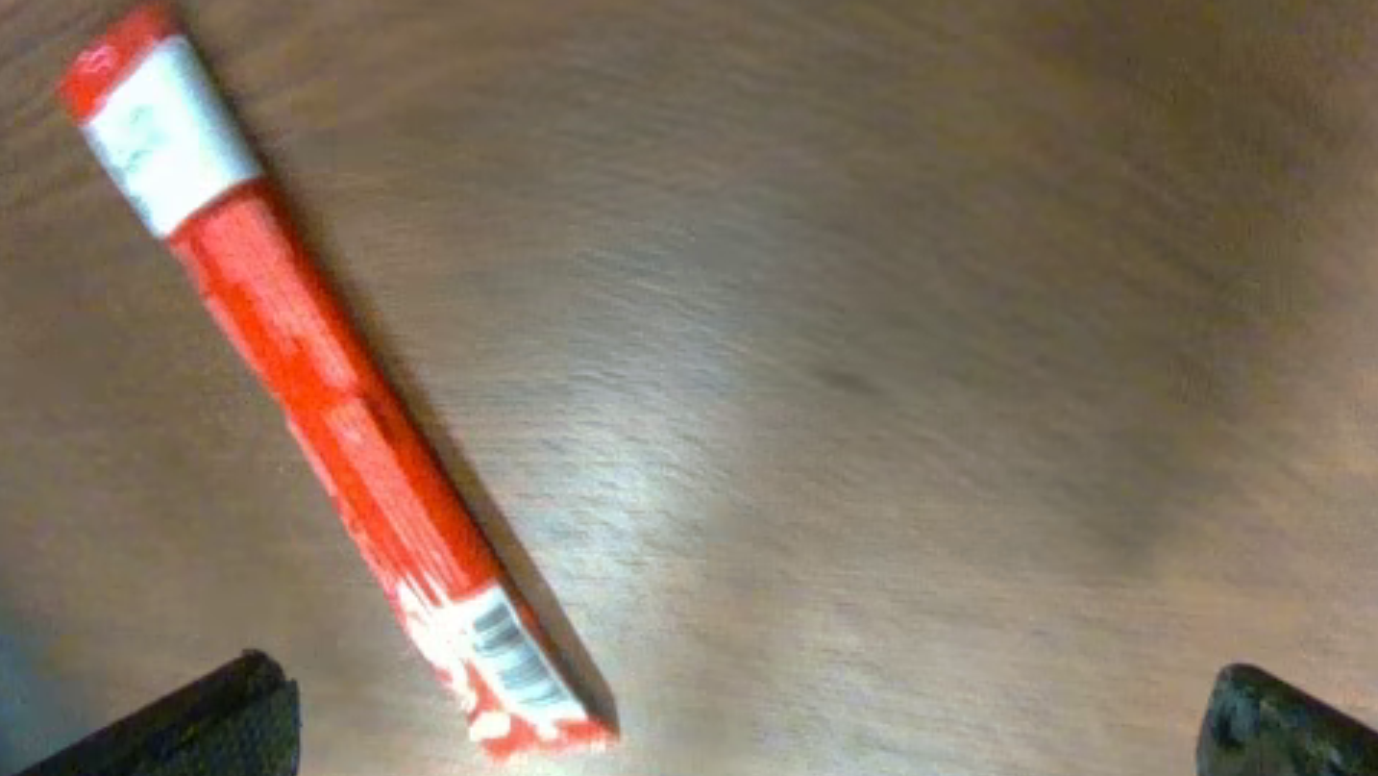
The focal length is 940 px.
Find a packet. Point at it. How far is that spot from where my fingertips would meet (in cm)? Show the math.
Where the fingertips would meet: at (742, 709), depth ≈ 9.5 cm
Packet: at (324, 413), depth ≈ 17.2 cm
Ahead = object depth − fingertip depth = 17.2 − 9.5 = 7.7 cm
Right of the fingertips ≈ -7.7 cm
Down from the fingertips ≈ -2.6 cm
Distance = √(ahead² + right² + down²) = √(7.7² + (-7.7)² + (-2.6)²) = 11.2 cm
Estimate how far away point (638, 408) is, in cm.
14.3
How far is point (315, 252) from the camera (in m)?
0.165
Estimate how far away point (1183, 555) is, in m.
0.110
